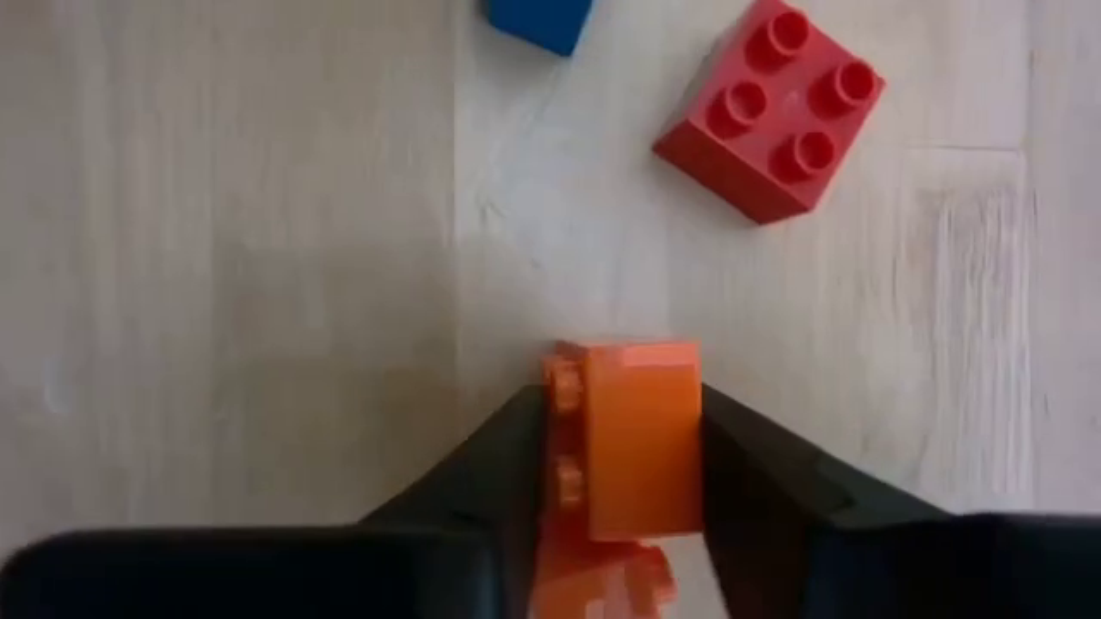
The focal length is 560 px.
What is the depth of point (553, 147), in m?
0.119
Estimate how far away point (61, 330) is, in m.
0.103
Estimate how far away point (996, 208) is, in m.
0.136
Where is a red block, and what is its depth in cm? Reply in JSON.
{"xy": [759, 138], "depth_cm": 10.6}
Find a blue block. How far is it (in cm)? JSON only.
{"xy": [556, 36], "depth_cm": 11.1}
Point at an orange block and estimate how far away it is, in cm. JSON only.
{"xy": [621, 386], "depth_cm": 8.7}
